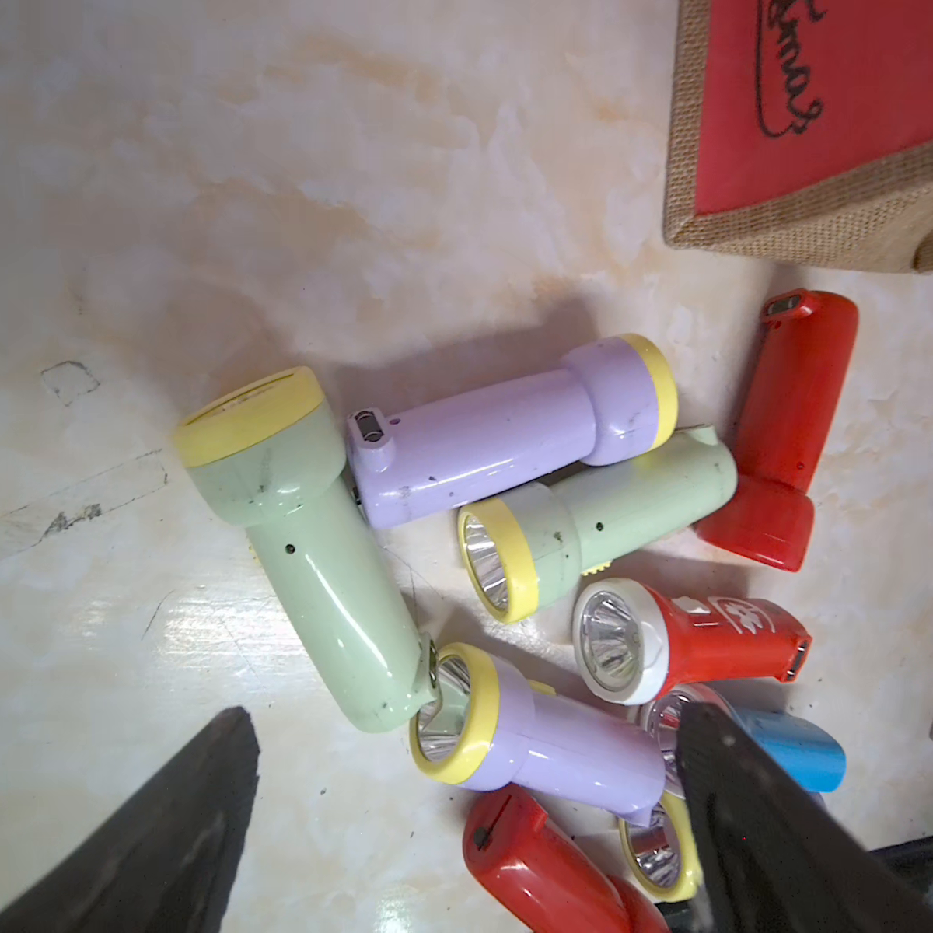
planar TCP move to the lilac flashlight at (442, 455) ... Left by 0.6 cm / up by 0.8 cm
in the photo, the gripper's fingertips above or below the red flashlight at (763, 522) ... Below
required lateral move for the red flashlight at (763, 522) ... Right
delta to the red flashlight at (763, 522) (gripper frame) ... Right by 13.4 cm / down by 4.3 cm / forward by 12.9 cm
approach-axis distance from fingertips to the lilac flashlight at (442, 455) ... 9.2 cm
